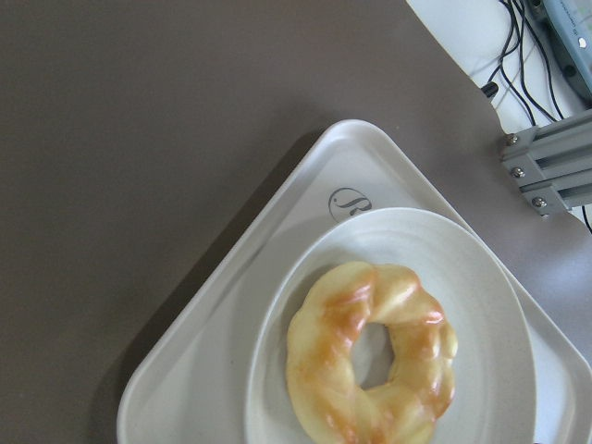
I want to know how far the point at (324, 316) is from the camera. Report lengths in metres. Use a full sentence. The distance from the camera to the point at (324, 316) is 0.21 metres.
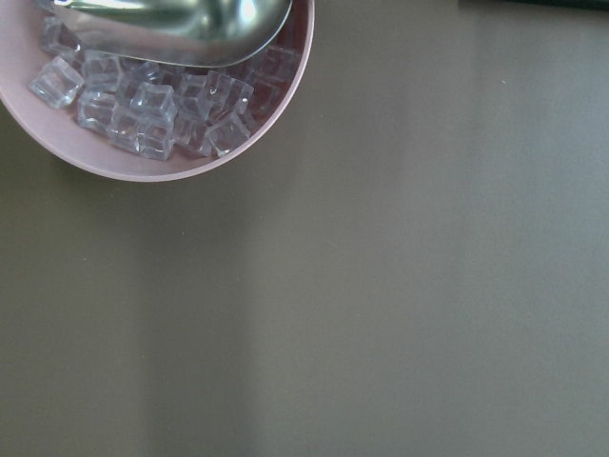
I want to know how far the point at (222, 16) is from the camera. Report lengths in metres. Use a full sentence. The distance from the camera to the point at (222, 16) is 0.26 metres.
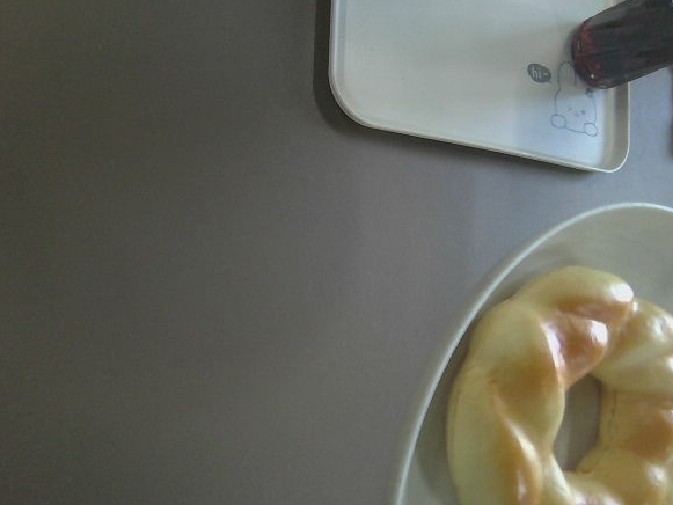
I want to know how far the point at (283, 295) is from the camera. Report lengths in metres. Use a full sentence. The distance from the camera to the point at (283, 295) is 0.35 metres.
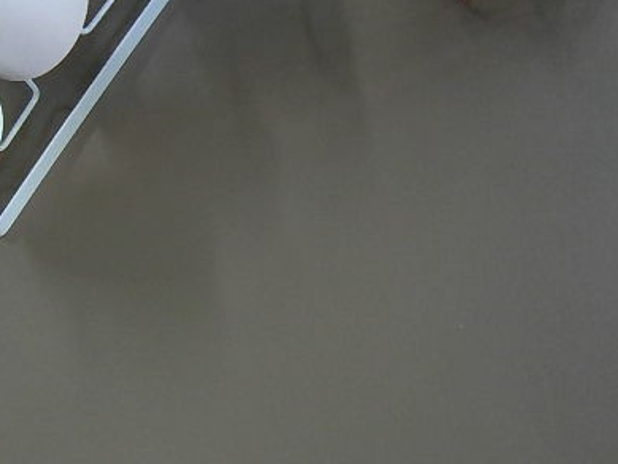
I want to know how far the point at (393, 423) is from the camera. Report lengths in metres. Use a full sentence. The distance from the camera to the point at (393, 423) is 0.39 metres.
